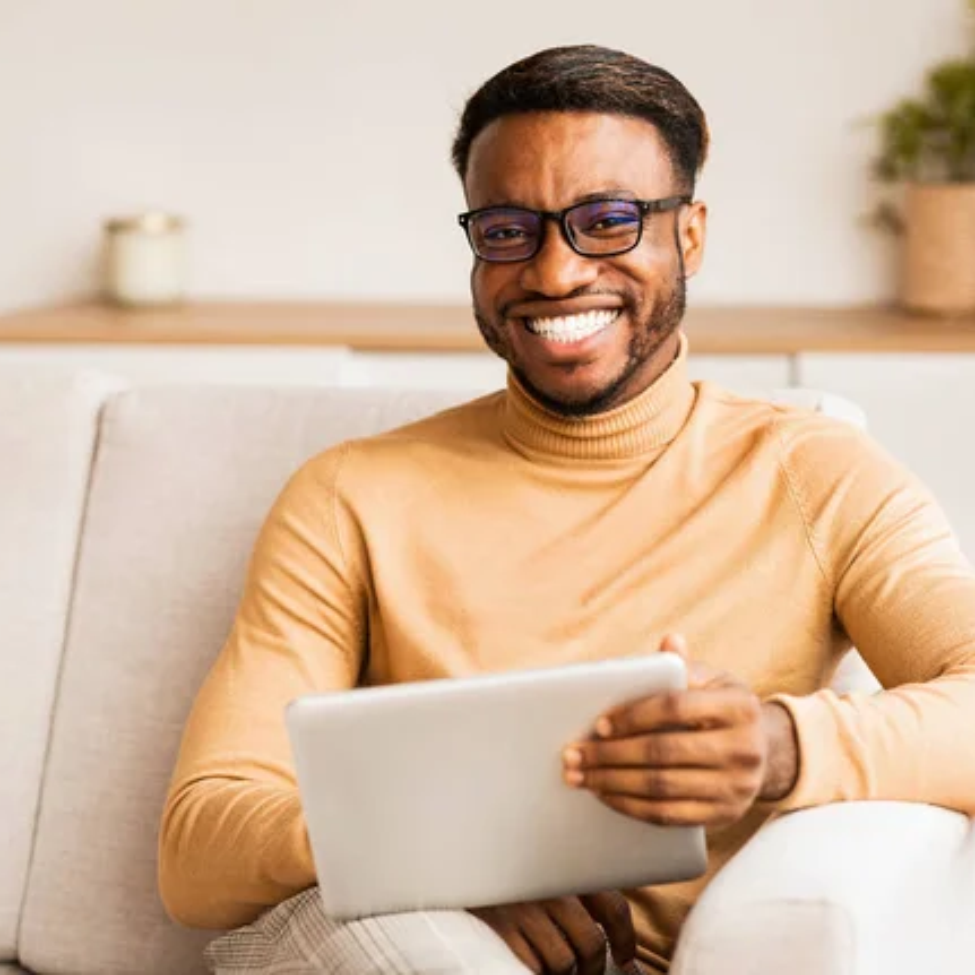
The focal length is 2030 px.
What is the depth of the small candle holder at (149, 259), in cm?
334.2
